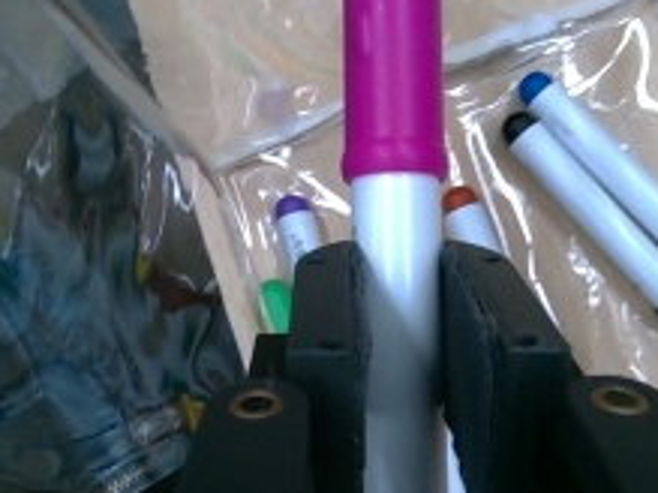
Query: What is the distance between the black marker at (638, 257) and the magenta cap at (395, 37), measured point to point in centimetres? Just the number.
Result: 16
Query: How far is point (280, 46) to point (226, 187) in centimetres? Just the number.
Result: 7
Query: What's the distance to point (226, 187) from the camera position in centimetres? Just the number.
Result: 28
Query: Report the depth value at the black marker at (638, 257). Give it in centimetres. Just the number.
Result: 23
